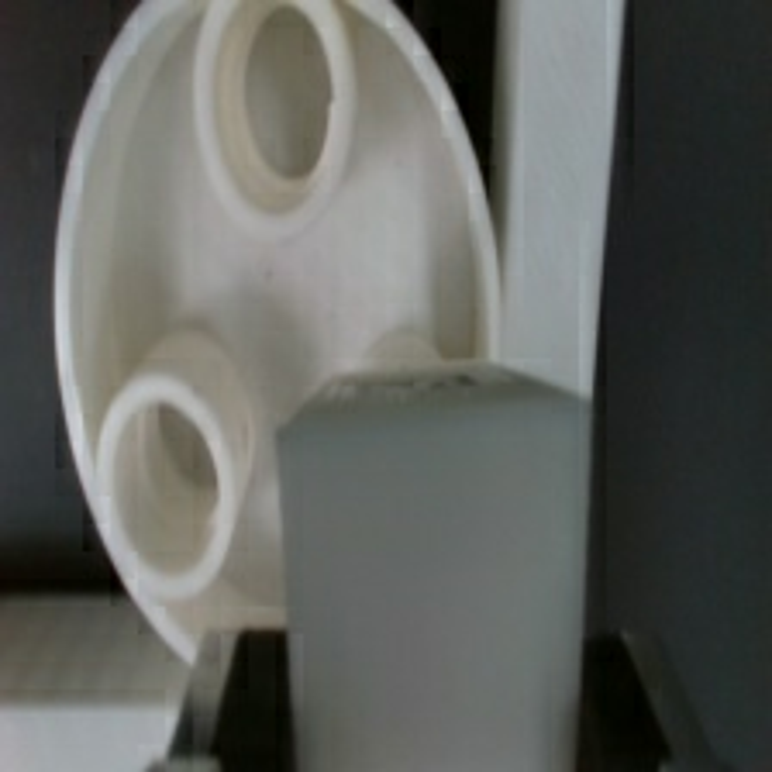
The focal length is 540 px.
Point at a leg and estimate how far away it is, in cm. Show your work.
Location: (429, 553)
Opposite edges: (287, 568), (584, 568)
Apparent span = 584 - 287 = 297 px
Physical span ≈ 3.9 cm
Distance = focal length · physical span / apparent span = 540 · 3.9 / 297 = 7.1 cm
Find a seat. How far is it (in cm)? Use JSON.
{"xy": [387, 270], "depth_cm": 14.2}
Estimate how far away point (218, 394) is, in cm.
13.6
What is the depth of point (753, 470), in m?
0.158
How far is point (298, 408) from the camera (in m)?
0.150
